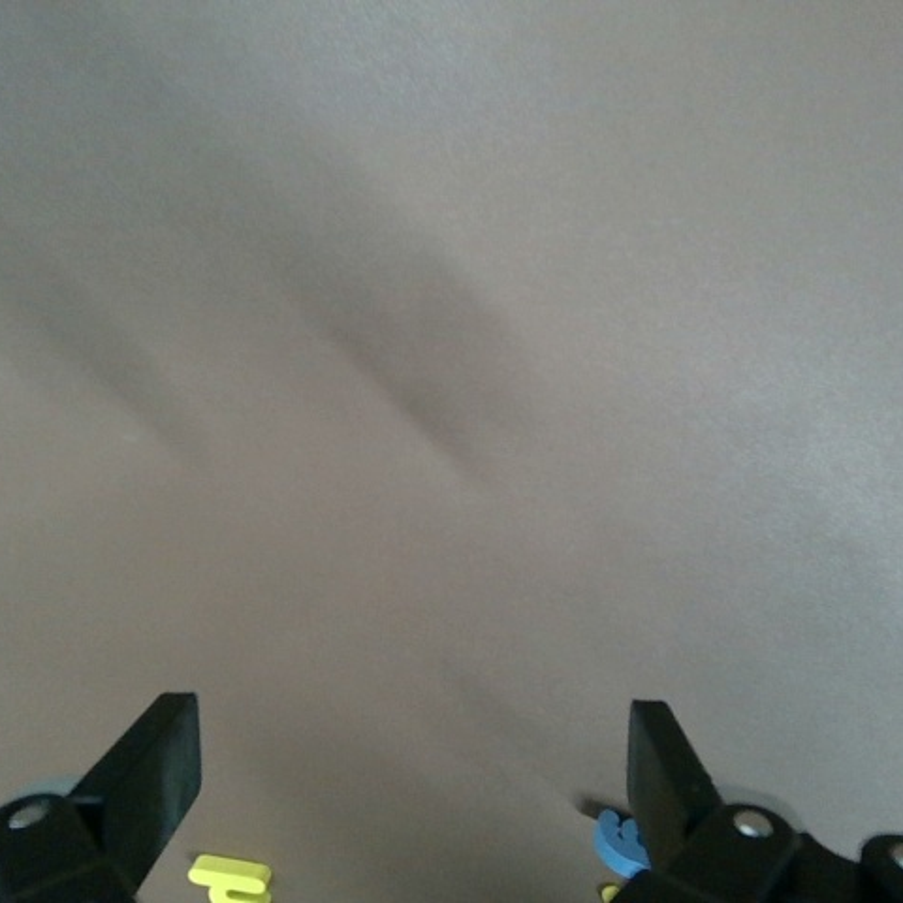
In the eye-in-hand camera, how far vertically is the blue letter at x=616, y=841 from the gripper's approach line?
a. up 9.3 cm b. down 9.3 cm
Answer: b
Which side would I find the blue letter at x=616, y=841 on relative to my fingers, left or right?
a. left b. right
Answer: b
What distance along the pointing axis separates the jaws from the blue letter at x=616, y=841?
a. 10.5 cm b. 4.6 cm c. 6.9 cm d. 3.0 cm
Answer: a
